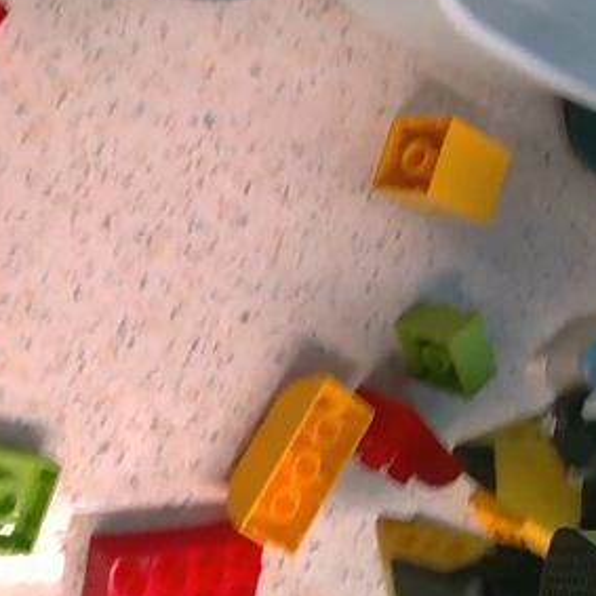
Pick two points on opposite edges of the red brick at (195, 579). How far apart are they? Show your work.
Real size ≈ 6.6 cm
Edges: (85, 591), (261, 572)
Size in pixels = √((261 - 85)² + (591 - 572)²) = 177 px
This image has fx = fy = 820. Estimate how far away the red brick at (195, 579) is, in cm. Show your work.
Distance = focal length · real size / size in pixels = 820 · 6.6 / 177 = 30.6 cm
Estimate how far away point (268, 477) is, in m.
0.298
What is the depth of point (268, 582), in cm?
33.6
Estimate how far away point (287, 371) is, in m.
0.324
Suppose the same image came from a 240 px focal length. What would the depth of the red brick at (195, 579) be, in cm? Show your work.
Distance = focal length · real size / size in pixels = 240 · 6.6 / 177 = 8.9 cm
